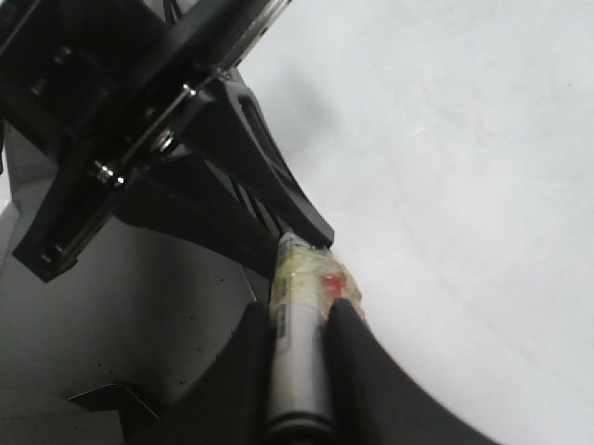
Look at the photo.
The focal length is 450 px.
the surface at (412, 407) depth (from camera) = 7.0 centimeters
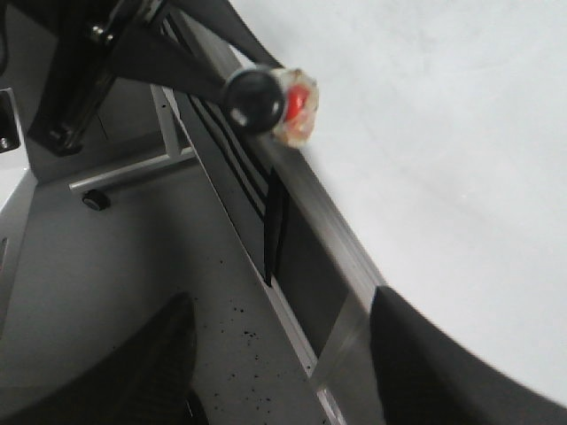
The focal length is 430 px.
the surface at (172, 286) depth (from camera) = 111.6 centimeters
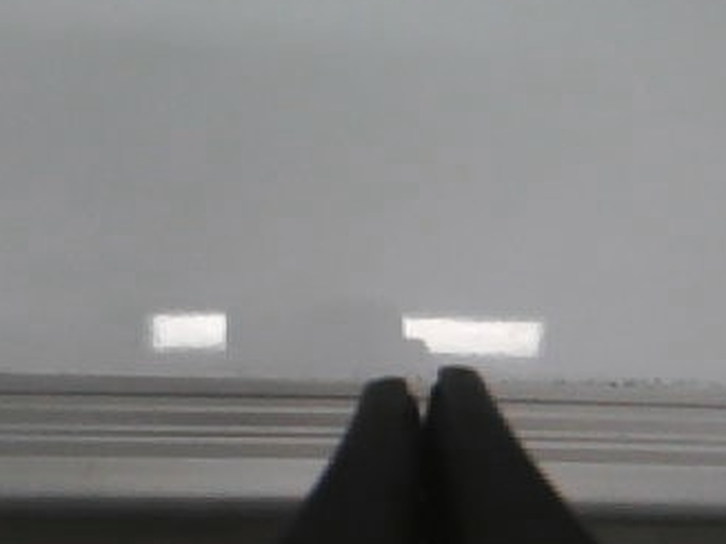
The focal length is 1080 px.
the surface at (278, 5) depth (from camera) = 17.5 centimeters
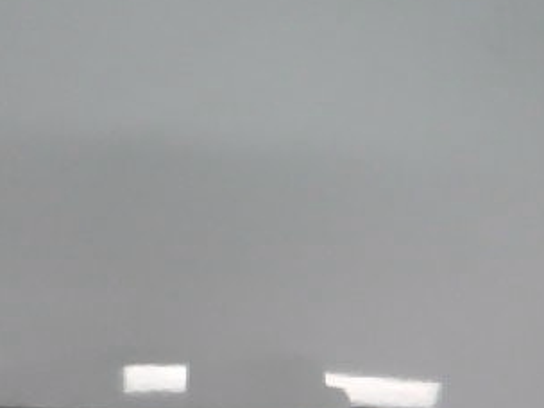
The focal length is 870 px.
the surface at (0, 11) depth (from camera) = 18.0 centimeters
